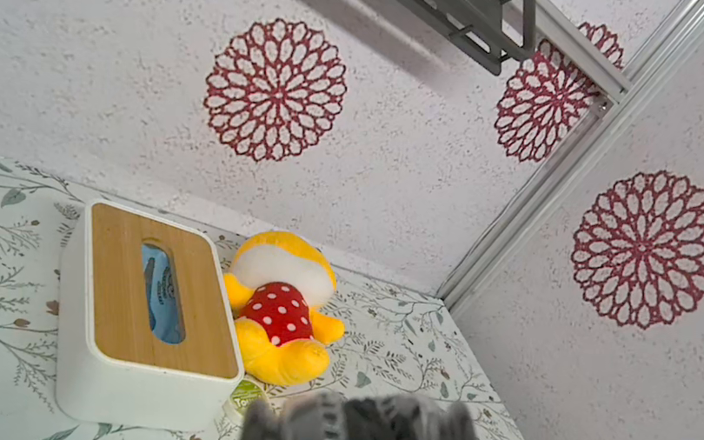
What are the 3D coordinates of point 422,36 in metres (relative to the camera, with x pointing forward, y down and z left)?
(0.709, -0.206, -0.085)

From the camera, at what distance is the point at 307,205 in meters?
0.801

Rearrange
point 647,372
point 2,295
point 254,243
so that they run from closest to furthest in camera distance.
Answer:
point 2,295, point 254,243, point 647,372

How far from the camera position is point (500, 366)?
91.3cm

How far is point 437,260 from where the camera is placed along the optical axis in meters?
0.960

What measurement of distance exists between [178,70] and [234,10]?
83 millimetres

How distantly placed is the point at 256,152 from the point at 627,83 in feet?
1.746

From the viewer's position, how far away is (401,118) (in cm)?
77.0

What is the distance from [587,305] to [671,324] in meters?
0.119

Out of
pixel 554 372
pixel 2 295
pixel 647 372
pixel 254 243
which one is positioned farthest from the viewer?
pixel 554 372

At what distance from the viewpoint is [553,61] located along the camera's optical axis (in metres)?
0.800

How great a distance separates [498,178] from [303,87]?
14.20 inches

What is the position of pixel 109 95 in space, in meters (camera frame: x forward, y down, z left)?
(0.622, -0.120, 0.252)

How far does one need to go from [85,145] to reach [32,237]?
0.153 m

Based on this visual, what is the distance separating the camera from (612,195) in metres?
0.840

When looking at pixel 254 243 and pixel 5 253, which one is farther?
pixel 254 243

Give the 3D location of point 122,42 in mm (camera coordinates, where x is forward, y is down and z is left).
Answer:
(596, -164, 228)

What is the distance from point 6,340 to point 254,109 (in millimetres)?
354

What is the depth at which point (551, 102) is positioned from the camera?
33.22 inches

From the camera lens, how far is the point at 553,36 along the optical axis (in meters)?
0.744

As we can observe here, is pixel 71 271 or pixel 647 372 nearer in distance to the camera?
pixel 71 271

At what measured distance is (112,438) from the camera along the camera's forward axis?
0.421 m
